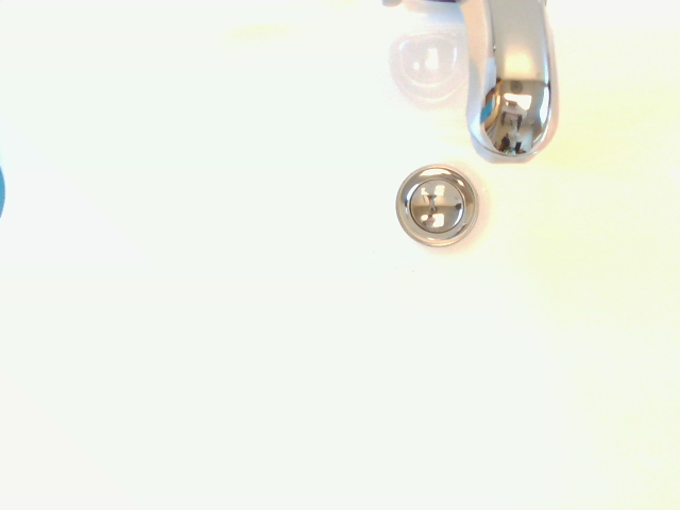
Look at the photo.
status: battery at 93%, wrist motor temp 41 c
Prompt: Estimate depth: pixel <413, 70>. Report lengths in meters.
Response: 0.373

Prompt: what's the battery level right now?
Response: the battery is at 93%.

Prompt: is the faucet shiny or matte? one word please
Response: shiny

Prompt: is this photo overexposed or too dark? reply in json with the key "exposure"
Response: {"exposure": "overexposed"}

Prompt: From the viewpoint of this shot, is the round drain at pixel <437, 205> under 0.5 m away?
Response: yes

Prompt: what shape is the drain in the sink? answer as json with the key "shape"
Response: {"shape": "round"}

